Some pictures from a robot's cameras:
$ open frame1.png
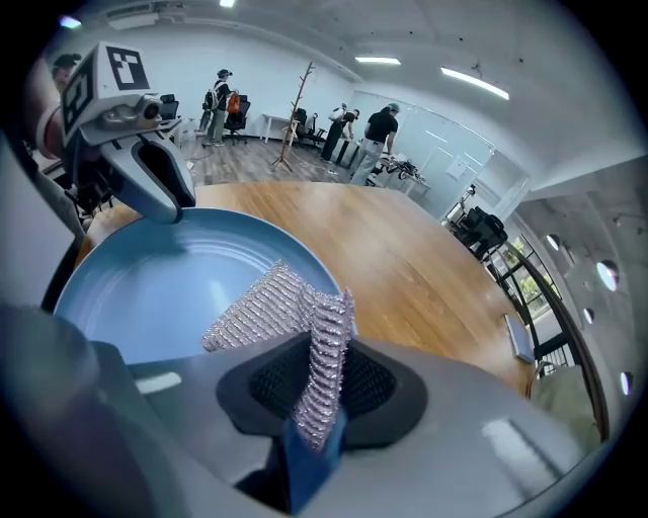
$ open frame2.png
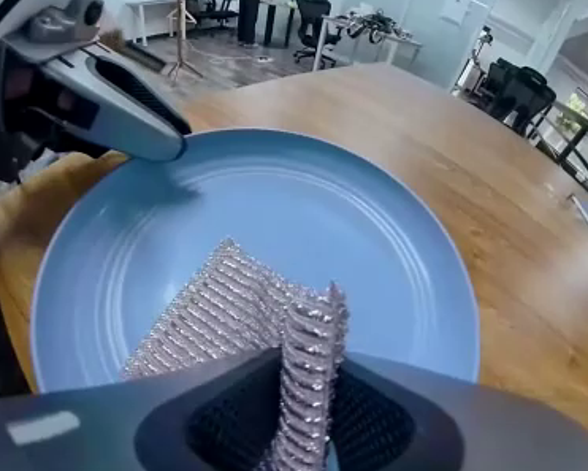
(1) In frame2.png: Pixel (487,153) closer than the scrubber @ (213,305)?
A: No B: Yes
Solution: A
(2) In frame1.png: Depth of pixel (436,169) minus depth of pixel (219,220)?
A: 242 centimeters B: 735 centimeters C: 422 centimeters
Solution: A
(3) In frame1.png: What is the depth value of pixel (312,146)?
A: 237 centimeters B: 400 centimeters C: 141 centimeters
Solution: B
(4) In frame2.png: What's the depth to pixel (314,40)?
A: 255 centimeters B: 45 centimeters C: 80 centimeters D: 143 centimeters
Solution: A
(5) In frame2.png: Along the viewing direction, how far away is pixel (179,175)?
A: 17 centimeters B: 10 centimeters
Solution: A
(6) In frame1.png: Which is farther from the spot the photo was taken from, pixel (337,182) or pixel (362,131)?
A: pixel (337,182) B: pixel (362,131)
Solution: B
